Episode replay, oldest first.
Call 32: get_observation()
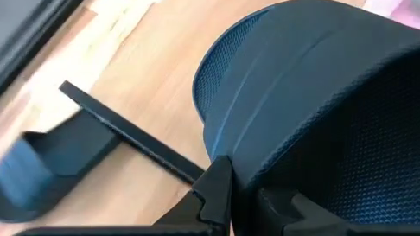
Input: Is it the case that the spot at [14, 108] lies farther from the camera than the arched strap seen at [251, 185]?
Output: Yes.
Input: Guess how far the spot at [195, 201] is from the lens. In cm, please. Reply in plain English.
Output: From the lens, the spot at [195, 201] is about 6.8 cm away.
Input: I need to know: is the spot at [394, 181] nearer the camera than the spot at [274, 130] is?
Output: No.
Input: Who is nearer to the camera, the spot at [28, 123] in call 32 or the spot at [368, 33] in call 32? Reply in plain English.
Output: The spot at [28, 123] in call 32 and the spot at [368, 33] in call 32 differ in depth, and the closer of them is the spot at [368, 33] in call 32.
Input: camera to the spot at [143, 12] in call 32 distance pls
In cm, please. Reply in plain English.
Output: The spot at [143, 12] in call 32 is at a depth of 52.0 cm.
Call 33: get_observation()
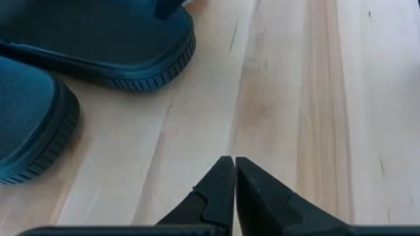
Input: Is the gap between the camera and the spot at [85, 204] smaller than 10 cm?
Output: No.
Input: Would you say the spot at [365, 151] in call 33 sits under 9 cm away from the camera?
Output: No.
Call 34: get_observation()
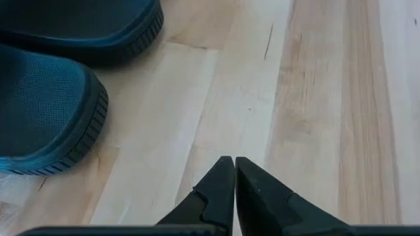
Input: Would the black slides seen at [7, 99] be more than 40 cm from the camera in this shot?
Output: No.
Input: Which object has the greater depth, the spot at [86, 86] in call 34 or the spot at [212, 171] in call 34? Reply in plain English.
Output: Of the two, the spot at [86, 86] in call 34 and the spot at [212, 171] in call 34, the farther is the spot at [86, 86] in call 34.
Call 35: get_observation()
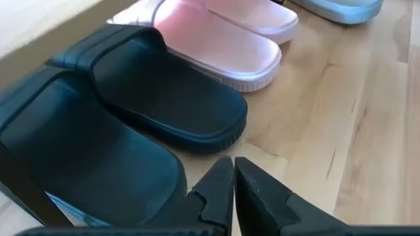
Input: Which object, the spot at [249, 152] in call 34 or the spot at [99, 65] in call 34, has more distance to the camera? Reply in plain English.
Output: Seen from the camera, of the spot at [249, 152] in call 34 and the spot at [99, 65] in call 34 the further one is the spot at [99, 65] in call 34.
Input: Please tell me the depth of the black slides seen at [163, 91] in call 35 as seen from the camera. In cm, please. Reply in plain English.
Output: The distance between the lens and the black slides seen at [163, 91] in call 35 is 27.7 cm.
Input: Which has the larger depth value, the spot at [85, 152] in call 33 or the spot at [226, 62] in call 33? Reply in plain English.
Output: Between the spot at [85, 152] in call 33 and the spot at [226, 62] in call 33, the greater distance from the camera belongs to the spot at [226, 62] in call 33.
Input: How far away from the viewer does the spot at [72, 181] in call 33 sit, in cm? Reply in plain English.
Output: Measured from the camera, the spot at [72, 181] in call 33 is 17.6 cm away.
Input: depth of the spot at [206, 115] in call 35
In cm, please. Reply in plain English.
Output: The range from the camera to the spot at [206, 115] in call 35 is 25.4 cm.
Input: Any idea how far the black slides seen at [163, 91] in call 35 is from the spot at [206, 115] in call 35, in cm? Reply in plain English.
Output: As the crow flies, the black slides seen at [163, 91] in call 35 to the spot at [206, 115] in call 35 is 5.4 cm.
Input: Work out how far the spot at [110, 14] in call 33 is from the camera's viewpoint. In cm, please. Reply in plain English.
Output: In camera coordinates, the spot at [110, 14] in call 33 has a depth of 20.7 cm.
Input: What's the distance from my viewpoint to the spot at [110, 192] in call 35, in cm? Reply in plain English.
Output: The spot at [110, 192] in call 35 appears at a camera distance of 20.8 cm.
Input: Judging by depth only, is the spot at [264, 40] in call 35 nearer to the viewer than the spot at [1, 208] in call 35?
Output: No.
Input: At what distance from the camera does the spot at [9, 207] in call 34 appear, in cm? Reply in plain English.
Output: The distance between the camera and the spot at [9, 207] in call 34 comes out to 16.5 cm.
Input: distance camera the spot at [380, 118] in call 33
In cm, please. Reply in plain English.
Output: From the lens, the spot at [380, 118] in call 33 is about 19.9 cm away.
